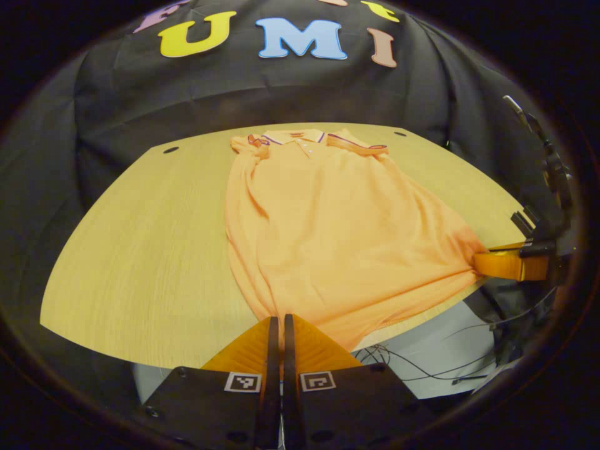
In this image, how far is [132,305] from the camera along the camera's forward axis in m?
0.141

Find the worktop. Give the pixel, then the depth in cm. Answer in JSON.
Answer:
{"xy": [142, 250], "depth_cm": 20.4}

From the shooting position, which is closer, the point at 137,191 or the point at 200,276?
the point at 200,276

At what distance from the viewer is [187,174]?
37.9cm

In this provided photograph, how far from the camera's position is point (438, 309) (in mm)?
154

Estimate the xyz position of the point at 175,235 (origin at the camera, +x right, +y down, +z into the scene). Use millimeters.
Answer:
(-165, 15, 231)

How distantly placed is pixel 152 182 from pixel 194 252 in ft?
0.990

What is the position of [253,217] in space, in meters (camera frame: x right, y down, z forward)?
(-0.063, -0.012, 0.264)

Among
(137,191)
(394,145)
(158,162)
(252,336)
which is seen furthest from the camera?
(394,145)

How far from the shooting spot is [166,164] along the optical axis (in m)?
0.444

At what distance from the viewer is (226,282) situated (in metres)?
0.183

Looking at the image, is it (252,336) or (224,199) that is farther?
(224,199)

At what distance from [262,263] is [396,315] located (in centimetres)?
14.5

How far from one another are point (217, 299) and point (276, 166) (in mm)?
309

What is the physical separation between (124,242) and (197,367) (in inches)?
9.15

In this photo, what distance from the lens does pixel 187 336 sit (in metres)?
0.130

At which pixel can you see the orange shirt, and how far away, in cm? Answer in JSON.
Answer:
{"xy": [330, 237], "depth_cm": 23.1}

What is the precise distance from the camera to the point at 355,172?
365 mm

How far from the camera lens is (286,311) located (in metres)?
0.155
